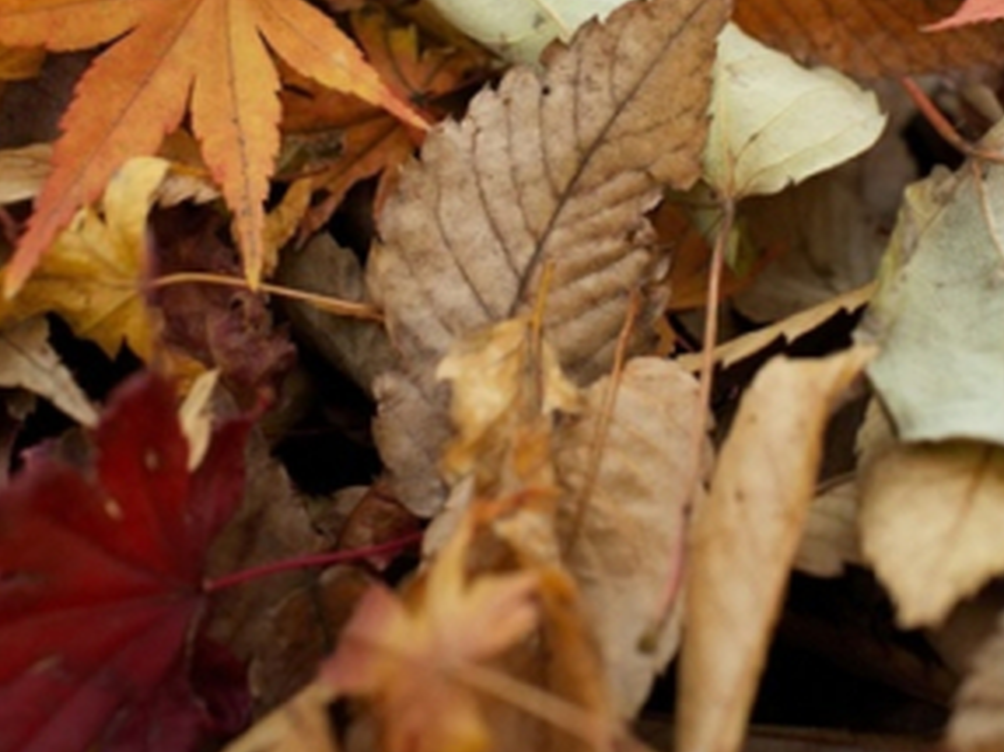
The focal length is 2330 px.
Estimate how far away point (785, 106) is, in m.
0.262
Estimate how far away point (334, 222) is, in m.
0.274
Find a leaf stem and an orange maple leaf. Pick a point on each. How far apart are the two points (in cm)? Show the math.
Leaf stem: pixel (274, 288), depth ≈ 25.4 cm
Orange maple leaf: pixel (162, 36), depth ≈ 25.3 cm
Difference in the image plane ≈ 3.0 cm
Depth difference = 25.4 − 25.3 = 0.1 cm
Straight-line distance = √(difference in the image plane² + depth difference²) = √(3.0² + 0.1²) = 3.0 cm
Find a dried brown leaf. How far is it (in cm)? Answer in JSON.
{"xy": [557, 183], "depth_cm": 25.2}
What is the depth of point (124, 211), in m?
0.244
